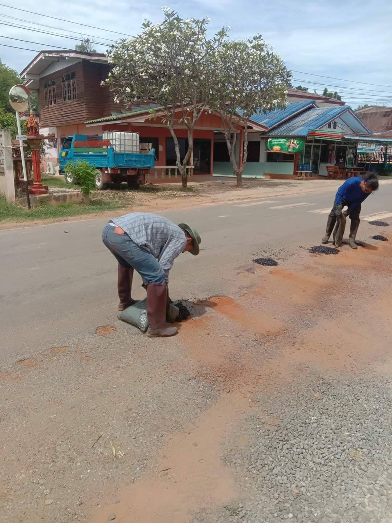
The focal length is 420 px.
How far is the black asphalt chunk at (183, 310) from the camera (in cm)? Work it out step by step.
Edges: (181, 301), (181, 321)
Physical span ≈ 22.4 cm
Span in the image = 321 − 301 = 20 px
Distance = focal length × physical span ÷ span in the image = 420 × 22.4 ÷ 20 = 470.4 cm
